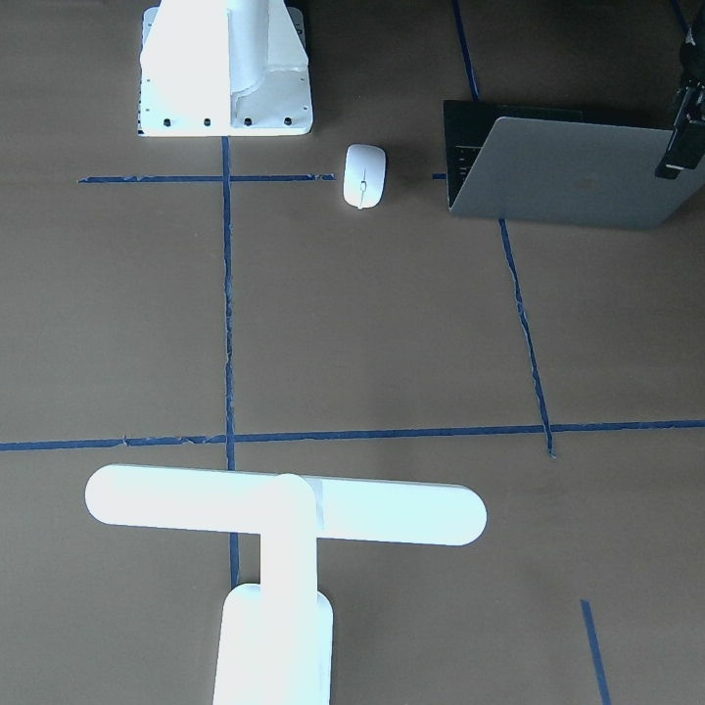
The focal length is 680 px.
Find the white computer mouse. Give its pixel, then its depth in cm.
(363, 186), 97.3 cm
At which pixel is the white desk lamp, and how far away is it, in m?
(276, 634), 0.425 m
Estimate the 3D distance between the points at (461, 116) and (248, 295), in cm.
46.5
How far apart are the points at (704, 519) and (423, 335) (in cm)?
40.2
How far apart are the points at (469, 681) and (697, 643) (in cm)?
27.0
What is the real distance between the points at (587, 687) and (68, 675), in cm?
56.0
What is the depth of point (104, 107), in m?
1.043
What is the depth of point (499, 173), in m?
0.873
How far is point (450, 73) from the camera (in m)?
1.110
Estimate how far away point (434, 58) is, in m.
1.120
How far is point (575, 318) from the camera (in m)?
0.929
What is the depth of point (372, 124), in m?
1.057
